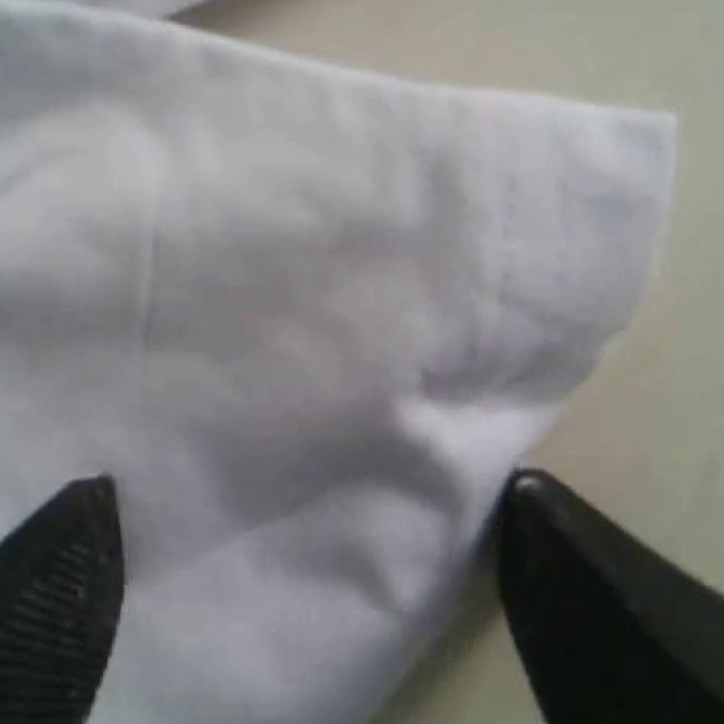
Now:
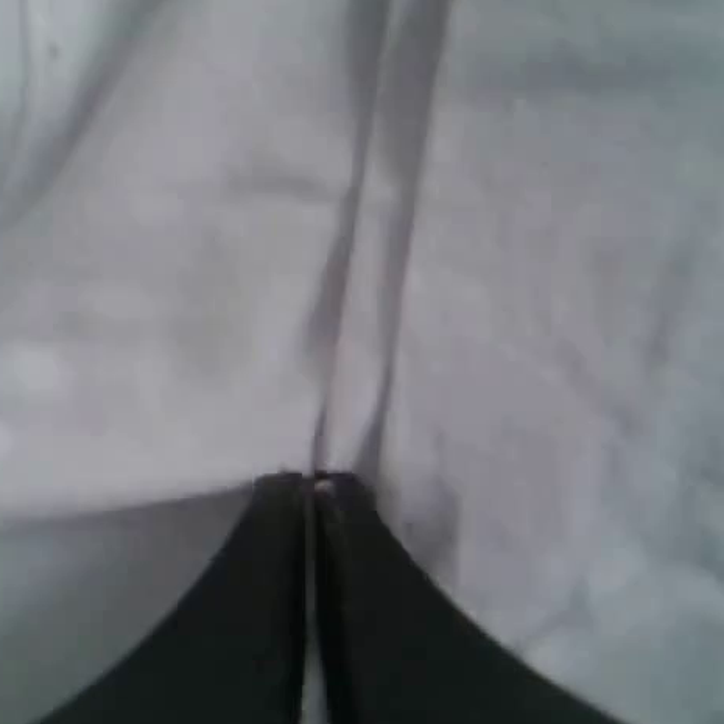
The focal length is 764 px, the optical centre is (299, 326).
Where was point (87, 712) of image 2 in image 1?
on the gripper
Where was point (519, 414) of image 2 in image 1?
out of view
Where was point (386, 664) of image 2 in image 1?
on the gripper
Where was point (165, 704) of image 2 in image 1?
on the gripper
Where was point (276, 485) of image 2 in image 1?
on the gripper
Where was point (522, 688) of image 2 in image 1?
on the gripper
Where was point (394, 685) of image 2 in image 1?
on the gripper
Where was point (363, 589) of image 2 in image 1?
on the gripper
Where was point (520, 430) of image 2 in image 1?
out of view
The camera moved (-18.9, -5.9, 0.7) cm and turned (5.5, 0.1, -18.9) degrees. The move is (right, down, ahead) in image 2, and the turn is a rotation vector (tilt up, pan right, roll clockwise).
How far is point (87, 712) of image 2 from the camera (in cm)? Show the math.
Match in image 1: it moves with the camera, so can't triangulate
Depth by eye ≈ 6.1 cm
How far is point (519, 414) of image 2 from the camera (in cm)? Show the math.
Match in image 1: out of view, so can't triangulate
Depth by eye ≈ 11.9 cm
